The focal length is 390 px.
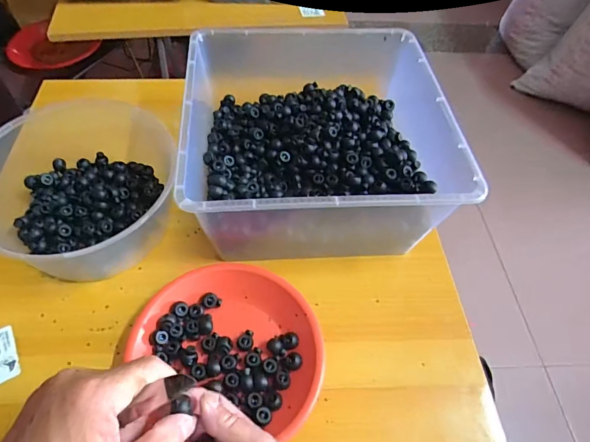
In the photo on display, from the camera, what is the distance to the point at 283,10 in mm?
805

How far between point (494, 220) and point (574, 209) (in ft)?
0.816

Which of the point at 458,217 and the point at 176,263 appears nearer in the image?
the point at 176,263

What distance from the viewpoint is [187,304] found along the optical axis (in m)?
0.429

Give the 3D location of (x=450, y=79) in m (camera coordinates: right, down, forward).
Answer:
(0.589, -0.538, 1.523)

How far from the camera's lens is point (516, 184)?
140.6 centimetres

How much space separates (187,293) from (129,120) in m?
0.293

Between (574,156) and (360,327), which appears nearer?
(360,327)

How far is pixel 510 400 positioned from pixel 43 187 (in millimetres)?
1044

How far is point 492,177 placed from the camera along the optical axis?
4.790ft

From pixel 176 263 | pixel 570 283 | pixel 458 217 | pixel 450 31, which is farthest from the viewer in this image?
pixel 450 31

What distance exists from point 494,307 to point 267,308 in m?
0.761

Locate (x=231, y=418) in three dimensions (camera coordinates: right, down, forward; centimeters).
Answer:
(-4.9, 15.2, 29.8)

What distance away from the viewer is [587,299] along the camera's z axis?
1.207 m

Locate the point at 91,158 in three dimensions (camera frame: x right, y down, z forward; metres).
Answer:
(-0.282, -0.086, 0.528)

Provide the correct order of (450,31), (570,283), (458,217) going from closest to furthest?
(458,217) < (570,283) < (450,31)

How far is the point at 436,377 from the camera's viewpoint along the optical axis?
1.397ft

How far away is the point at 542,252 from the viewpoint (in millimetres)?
1341

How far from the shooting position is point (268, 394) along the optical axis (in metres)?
0.391

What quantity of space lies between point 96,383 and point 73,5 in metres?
0.798

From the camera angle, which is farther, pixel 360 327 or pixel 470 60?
pixel 470 60

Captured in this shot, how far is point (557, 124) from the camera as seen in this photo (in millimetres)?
1296

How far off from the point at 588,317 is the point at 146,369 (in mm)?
1353
